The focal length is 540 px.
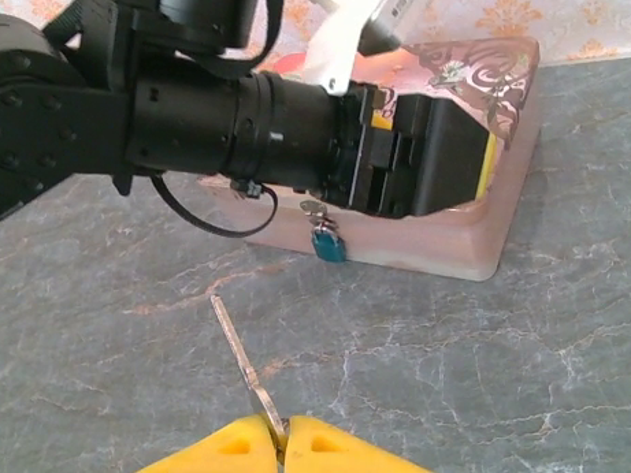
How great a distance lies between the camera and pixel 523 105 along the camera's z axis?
39.5 centimetres

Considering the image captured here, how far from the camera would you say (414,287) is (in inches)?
16.50

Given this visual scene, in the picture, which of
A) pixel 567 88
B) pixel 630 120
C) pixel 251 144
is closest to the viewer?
pixel 251 144

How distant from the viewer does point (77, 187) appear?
0.699 m

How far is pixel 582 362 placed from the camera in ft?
1.122

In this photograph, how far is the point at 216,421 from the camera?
40.5 centimetres

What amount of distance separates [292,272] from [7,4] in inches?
23.56

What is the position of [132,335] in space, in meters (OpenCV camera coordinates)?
(-0.173, 0.094, 0.493)

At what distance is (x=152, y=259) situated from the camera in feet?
1.808

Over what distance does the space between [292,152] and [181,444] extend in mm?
262

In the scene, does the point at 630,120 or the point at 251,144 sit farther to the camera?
the point at 630,120

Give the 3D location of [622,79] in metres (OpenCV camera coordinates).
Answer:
(0.264, -0.135, 0.477)

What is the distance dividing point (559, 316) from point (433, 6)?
335 mm

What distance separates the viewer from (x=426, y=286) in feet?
1.365

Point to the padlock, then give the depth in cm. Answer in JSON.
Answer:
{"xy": [326, 245], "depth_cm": 42.9}

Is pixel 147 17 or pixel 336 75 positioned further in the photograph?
pixel 336 75

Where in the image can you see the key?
(247, 364)

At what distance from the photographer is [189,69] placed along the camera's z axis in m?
0.239

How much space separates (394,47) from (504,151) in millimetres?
125

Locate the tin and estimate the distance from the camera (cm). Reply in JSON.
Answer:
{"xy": [496, 201], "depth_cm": 37.5}
